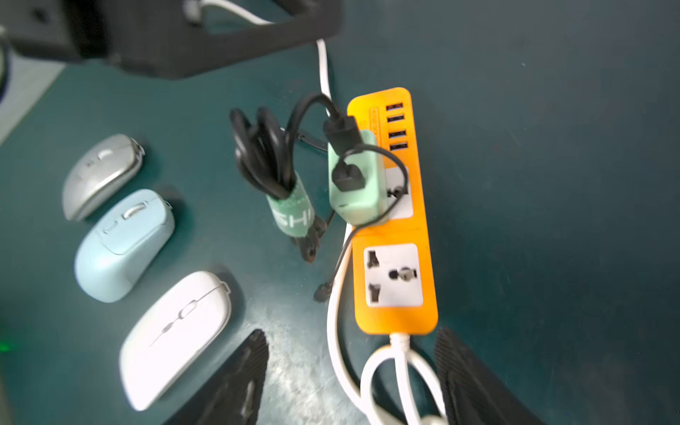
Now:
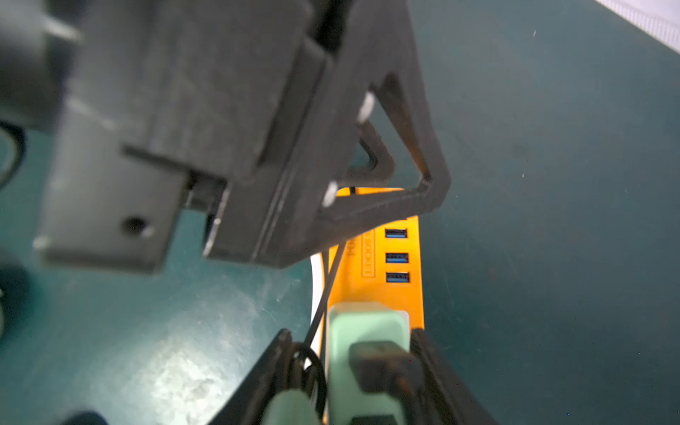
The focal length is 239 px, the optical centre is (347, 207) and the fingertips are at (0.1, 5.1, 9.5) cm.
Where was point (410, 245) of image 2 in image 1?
[407, 124]
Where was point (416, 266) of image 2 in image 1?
[412, 137]
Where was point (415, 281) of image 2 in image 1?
[412, 146]
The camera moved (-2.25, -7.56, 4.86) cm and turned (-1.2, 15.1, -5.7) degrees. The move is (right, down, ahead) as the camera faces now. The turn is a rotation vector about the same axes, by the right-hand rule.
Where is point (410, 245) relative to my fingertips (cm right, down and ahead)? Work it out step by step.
Match in image 1: (407, 124)
Lens distortion: small, but non-square pixels can throw off triangulation
Depth by eye: about 12.1 cm
Right of the camera = (x - centre x) * depth / focal length = (410 - 347) * 12.1 / 239 = 3.2 cm
Down from the camera = (y - centre y) * depth / focal length = (245 - 207) * 12.1 / 239 = 1.9 cm
Offset = (right, down, depth) - fingertips = (3.2, 1.9, 12.1) - (0.1, 5.1, 9.5) = (3.1, -3.2, 2.6) cm
Is that point where the fingertips would close? no
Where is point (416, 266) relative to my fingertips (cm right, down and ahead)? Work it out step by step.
Match in image 1: (412, 137)
Lens distortion: small
Without the rotation = (412, 137) rotated by (1.2, -15.1, 5.7) degrees = (354, 138)
Parallax in y = 138 - 266 = -128 px
Pixels from centre = 138 - 207 = -69 px
Depth = (focal length * move down - pixels from centre * move ahead) / parallax = (239 * (-7.56) - (-69) * 4.86) / (-128) = (-1806.84 - (-335.34)) / (-128) = -1471.5 / (-128) = 11.5 cm
Right of the camera: about 3.3 cm
Down from the camera: about 2.7 cm
Offset = (right, down, depth) - fingertips = (3.3, 2.7, 11.5) - (0.1, 5.1, 9.5) = (3.2, -2.4, 2.0) cm
Is that point where the fingertips would close? no
